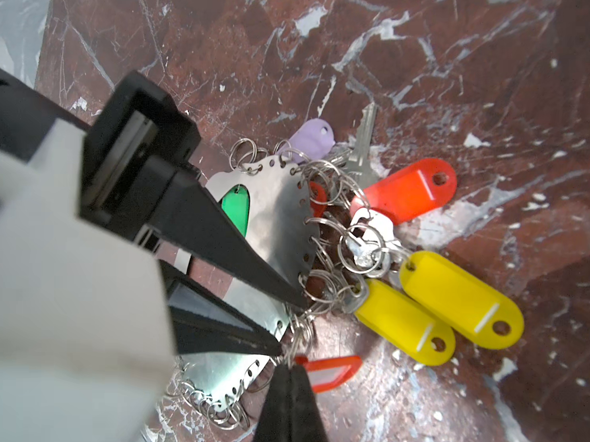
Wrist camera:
Work out which of the red key at x=331, y=369 and the lilac key at x=312, y=138 is closer to the camera. Tell me briefly.
Answer: Looks like the red key.
What depth would a depth sensor at the camera report for the surface at x=527, y=310? Tell me briefly.
Answer: About 109 mm.
Range to the green key at x=236, y=207? Tell me briefly.
Answer: About 172 mm from the camera.
Estimate the true distance between the green key at x=236, y=207 and the red key at x=331, y=369. Tell me briefly.
Answer: About 102 mm, straight-line.
Are the camera and the surface at x=134, y=201 less than 43 mm apart?
Answer: nope
Would you say the surface at x=105, y=39 is behind the surface at x=296, y=401, depth-wise, from the camera's view?
Answer: yep
What's the depth to the surface at x=18, y=85? Tell me briefly.
Answer: Maybe 98 mm.
